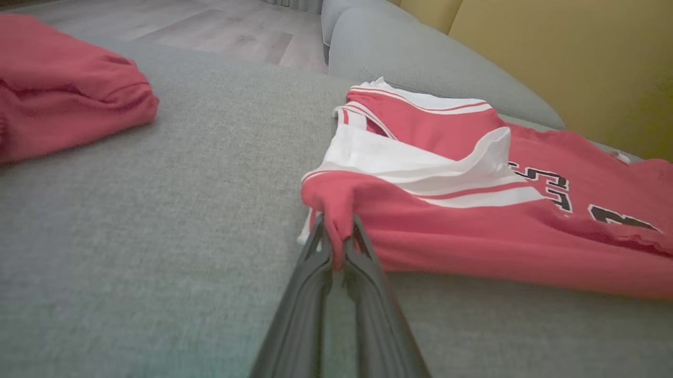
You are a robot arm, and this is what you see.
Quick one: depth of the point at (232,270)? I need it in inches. 4.4 inches
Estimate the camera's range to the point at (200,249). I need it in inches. 4.5 inches
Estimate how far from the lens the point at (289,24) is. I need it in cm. 220.6 centimetres
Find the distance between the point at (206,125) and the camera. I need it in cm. 17.7 centimetres
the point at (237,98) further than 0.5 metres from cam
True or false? False
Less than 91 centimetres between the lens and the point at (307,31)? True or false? False
